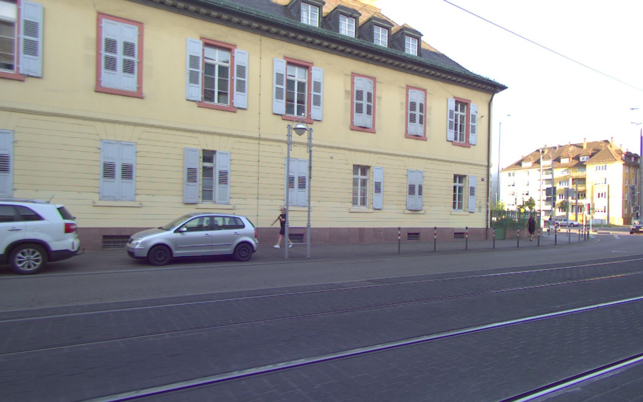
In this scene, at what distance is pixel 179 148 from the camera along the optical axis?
15.0 meters

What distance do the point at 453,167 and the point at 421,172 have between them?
257cm

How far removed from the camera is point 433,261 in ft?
41.1

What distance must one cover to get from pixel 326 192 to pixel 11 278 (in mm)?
12211

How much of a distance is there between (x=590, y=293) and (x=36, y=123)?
15630 millimetres

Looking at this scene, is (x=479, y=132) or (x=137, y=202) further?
(x=479, y=132)

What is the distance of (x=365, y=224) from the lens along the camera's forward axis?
63.7ft

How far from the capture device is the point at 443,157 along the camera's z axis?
2217cm

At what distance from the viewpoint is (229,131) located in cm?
1598

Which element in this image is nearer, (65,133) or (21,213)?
(21,213)

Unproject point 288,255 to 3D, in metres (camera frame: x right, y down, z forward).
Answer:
(-1.09, 1.75, 13.11)

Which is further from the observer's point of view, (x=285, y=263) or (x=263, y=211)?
(x=263, y=211)

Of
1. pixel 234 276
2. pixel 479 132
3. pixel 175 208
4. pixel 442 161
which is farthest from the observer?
pixel 479 132

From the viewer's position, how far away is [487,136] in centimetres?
2429

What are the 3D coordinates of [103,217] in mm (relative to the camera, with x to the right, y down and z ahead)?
(-7593, 552, 13731)

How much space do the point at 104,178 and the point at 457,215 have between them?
17.9m

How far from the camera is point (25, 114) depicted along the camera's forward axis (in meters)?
12.7

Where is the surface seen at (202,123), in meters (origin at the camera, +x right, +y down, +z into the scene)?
(-4.60, -2.87, 15.43)

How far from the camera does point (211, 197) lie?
15824 mm

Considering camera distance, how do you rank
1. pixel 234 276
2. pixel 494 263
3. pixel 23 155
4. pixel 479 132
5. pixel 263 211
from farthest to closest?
pixel 479 132 → pixel 263 211 → pixel 23 155 → pixel 494 263 → pixel 234 276

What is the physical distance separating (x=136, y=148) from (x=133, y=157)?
31 centimetres

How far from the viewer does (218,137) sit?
15.8 m

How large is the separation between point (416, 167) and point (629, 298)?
569 inches
